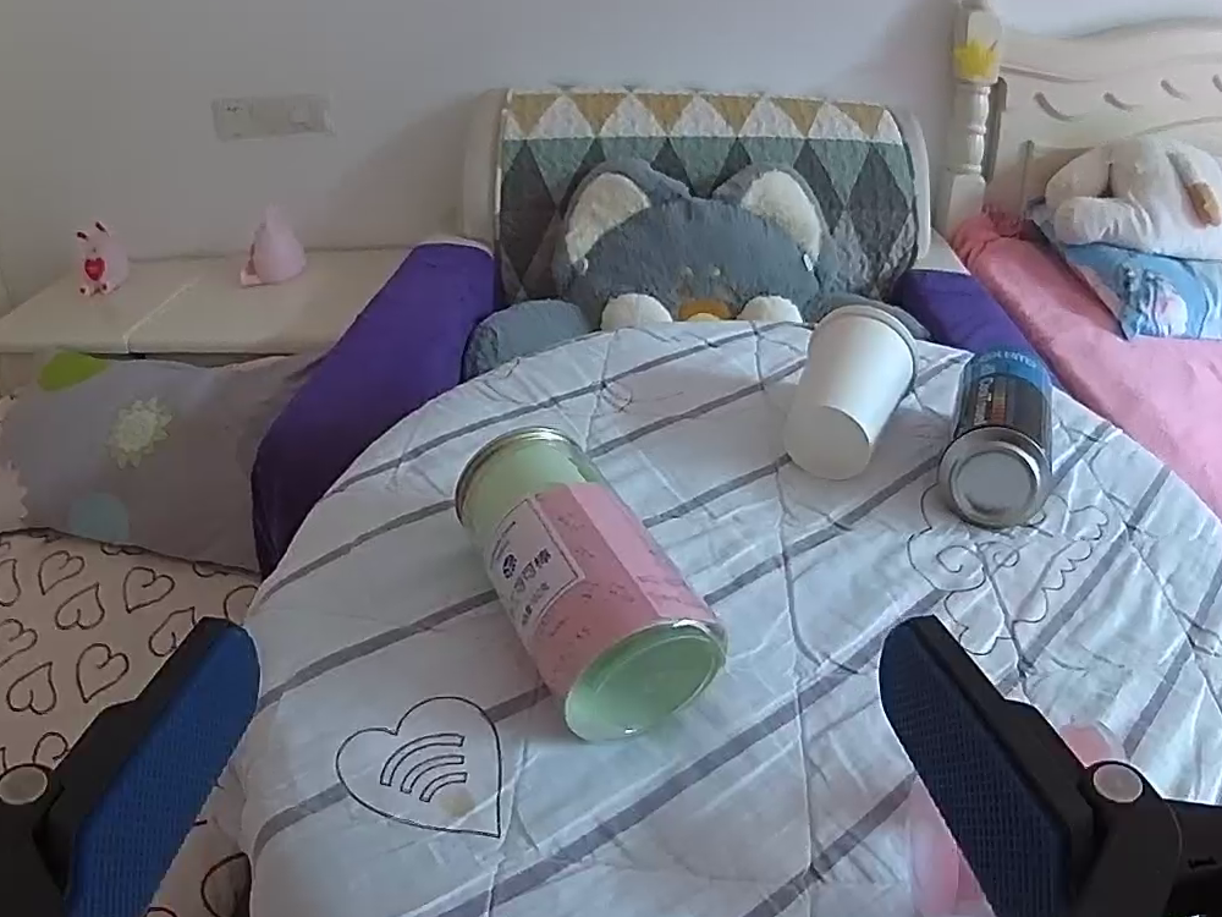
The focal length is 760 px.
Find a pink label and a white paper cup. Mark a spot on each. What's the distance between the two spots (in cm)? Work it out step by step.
Pink label: pixel (577, 570), depth ≈ 27.3 cm
White paper cup: pixel (856, 382), depth ≈ 40.6 cm
Gap in the image plane ≈ 17.8 cm
Depth gap = 40.6 - 27.3 = 13.3 cm
Total distance = √(gap in the image plane² + depth gap²) = √(17.8² + 13.3²) = 22.2 cm
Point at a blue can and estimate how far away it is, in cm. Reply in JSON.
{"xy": [997, 465], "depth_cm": 34.9}
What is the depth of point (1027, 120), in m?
1.115
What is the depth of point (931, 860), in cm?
21.3
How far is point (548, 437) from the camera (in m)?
0.355
